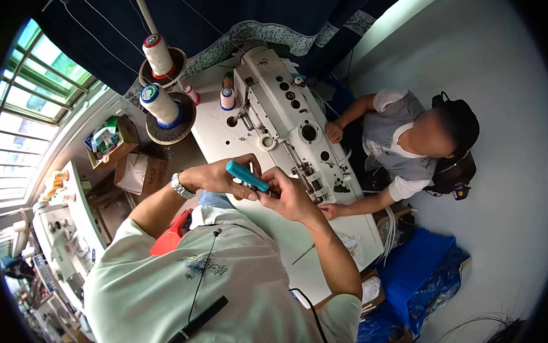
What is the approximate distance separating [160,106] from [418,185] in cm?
86.1

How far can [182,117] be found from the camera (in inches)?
13.96

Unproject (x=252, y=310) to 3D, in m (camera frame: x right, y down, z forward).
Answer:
(-0.032, 0.202, 0.218)

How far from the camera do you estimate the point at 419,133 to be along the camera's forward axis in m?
0.484

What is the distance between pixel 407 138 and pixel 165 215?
80.6cm

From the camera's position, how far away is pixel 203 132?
68.7 centimetres

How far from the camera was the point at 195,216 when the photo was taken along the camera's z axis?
552mm

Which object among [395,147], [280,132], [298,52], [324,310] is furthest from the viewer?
[298,52]

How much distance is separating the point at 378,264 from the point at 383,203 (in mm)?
853

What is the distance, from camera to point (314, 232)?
37.9 cm

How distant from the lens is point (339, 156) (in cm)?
80.0

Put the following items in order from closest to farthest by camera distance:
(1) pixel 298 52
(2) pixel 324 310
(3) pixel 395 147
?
(2) pixel 324 310 < (3) pixel 395 147 < (1) pixel 298 52

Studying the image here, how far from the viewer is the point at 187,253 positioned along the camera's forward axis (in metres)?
0.293

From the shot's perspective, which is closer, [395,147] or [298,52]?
[395,147]

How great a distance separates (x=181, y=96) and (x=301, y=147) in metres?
0.364

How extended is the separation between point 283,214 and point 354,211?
20.99 inches

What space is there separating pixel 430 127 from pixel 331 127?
40.9 cm

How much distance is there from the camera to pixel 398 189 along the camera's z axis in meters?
0.684

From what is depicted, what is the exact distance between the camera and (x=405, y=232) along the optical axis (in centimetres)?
122.7

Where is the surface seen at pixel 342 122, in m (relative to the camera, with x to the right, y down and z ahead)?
(0.304, -0.219, 0.786)

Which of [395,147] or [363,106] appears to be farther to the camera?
[363,106]

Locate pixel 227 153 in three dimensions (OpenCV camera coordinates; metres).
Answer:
(-0.177, -0.068, 0.711)

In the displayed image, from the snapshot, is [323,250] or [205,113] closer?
[323,250]
